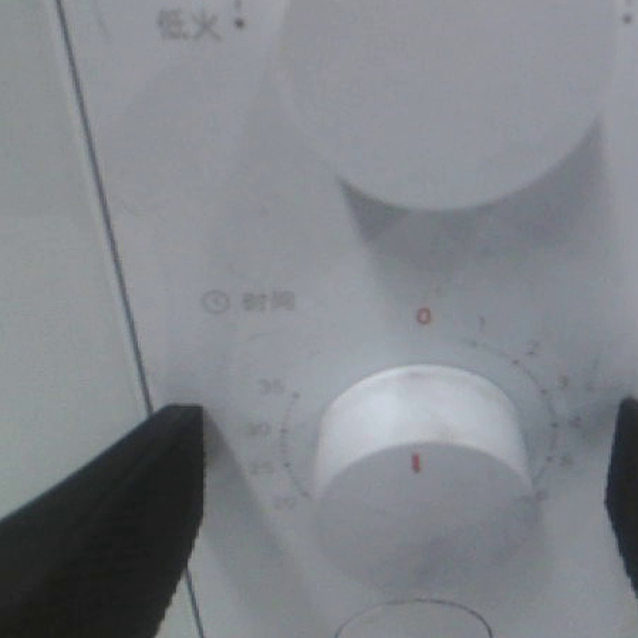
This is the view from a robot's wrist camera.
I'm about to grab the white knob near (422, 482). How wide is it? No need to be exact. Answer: Roughly 0.03m.
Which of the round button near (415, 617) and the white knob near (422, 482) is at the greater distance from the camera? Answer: The round button.
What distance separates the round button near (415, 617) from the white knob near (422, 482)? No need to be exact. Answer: Roughly 0.06m.
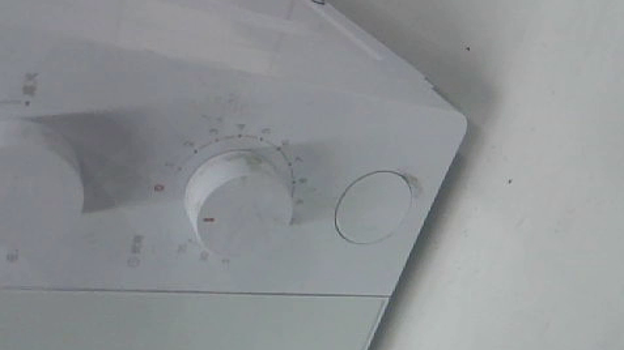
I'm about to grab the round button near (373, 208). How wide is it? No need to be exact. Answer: Roughly 0.03m.
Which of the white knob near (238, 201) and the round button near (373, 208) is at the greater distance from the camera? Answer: The round button.
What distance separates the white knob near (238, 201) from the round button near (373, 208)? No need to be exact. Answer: Roughly 0.07m.
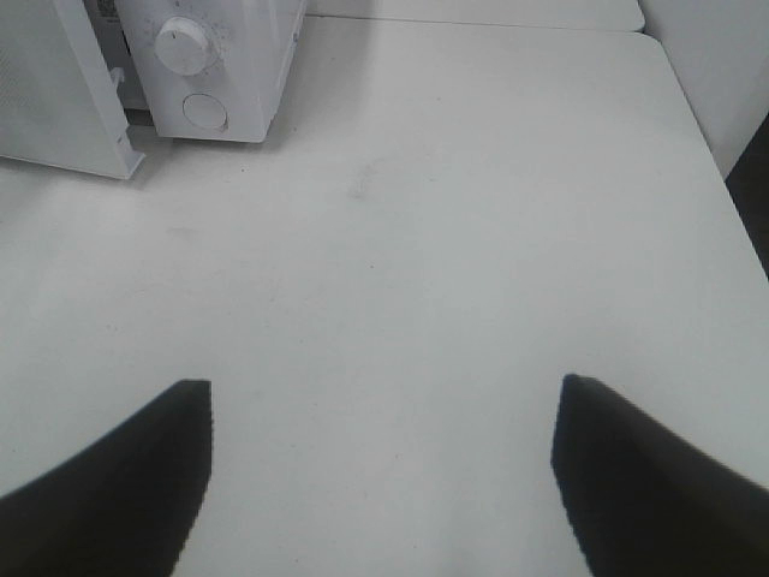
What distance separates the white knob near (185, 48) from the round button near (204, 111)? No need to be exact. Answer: Roughly 0.07m.
